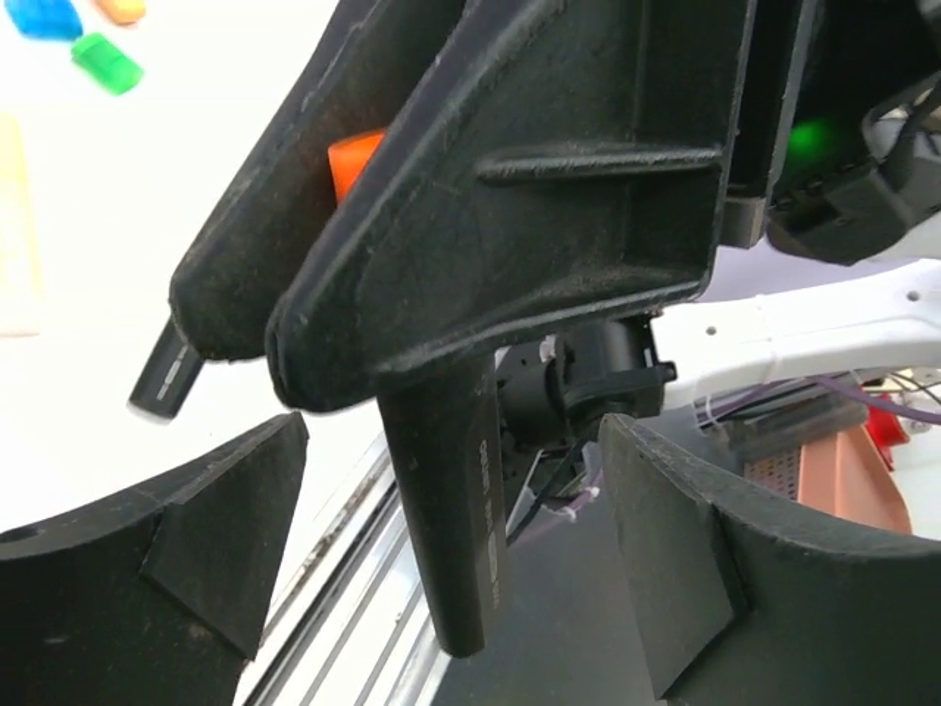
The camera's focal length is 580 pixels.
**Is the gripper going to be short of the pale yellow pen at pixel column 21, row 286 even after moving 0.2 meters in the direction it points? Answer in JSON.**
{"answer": false}

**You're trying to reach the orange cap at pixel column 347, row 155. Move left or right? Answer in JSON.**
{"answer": "left"}

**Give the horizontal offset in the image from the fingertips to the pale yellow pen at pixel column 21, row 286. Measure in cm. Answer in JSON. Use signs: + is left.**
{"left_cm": 21.2}

